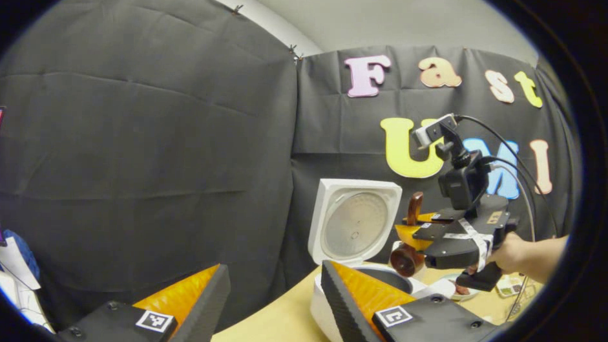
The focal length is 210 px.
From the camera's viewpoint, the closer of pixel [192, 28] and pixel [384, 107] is pixel [192, 28].
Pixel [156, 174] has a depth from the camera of 54.9 cm.
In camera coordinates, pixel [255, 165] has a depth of 97.8 cm.
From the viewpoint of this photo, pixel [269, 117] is 107.2 cm away.
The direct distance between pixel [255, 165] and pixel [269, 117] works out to 31.8 cm.
